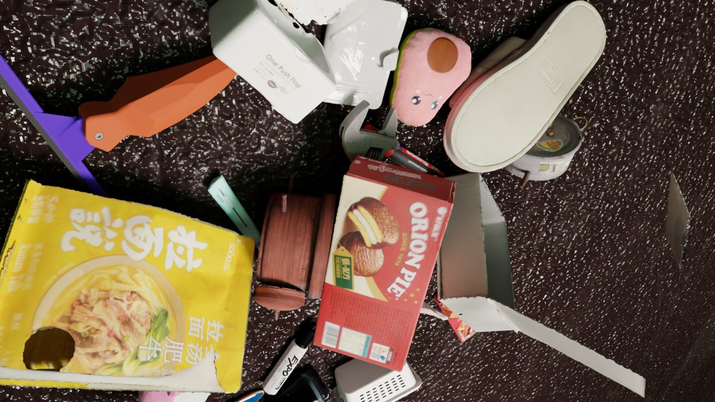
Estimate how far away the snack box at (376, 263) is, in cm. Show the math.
Opposite edges: (404, 168), (352, 358)
Actual span across the line of sight ≈ 22.2 cm
Span in the image = sqrt((404 - 352)^2 + (358 - 168)^2) = 197 px
Focal length ≈ 510 px
Distance from the camera = focal length * actual span / span in the image = 510 * 22.2 / 197 = 57.5 cm
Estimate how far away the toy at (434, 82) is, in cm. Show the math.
Opposite edges: (423, 28), (423, 126)
Actual span across the line of sight ≈ 10.9 cm
Span in the image = 126 - 28 = 98 px
Distance from the camera = focal length * actual span / span in the image = 510 * 10.9 / 98 = 56.7 cm
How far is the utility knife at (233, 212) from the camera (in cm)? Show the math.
Opposite edges: (212, 179), (258, 247)
Actual span across the line of sight ≈ 9.4 cm
Span in the image = sqrt((258 - 212)^2 + (247 - 179)^2) = 82 px
Distance from the camera = focal length * actual span / span in the image = 510 * 9.4 / 82 = 58.5 cm
